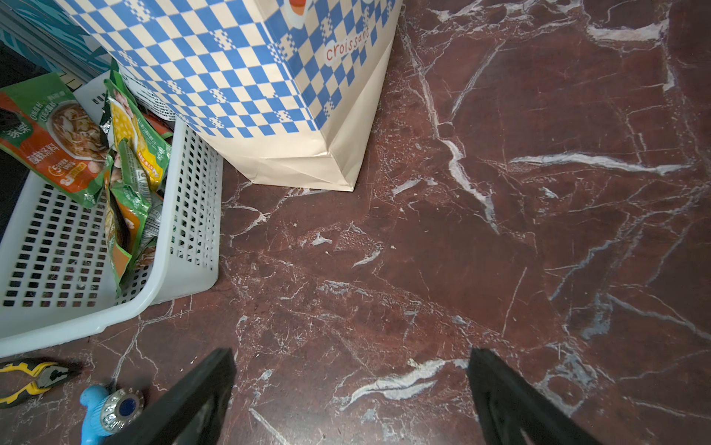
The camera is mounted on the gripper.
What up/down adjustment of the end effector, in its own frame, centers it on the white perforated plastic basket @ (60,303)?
down 14.9 centimeters

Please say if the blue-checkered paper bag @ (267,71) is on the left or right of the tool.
left

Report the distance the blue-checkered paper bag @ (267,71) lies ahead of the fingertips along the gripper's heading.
13.1 centimeters

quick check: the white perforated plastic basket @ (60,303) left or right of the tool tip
left

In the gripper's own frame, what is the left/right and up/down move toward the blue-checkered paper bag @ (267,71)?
left 5.7 centimeters; up 9.5 centimeters

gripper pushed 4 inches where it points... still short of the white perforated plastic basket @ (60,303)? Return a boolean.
true

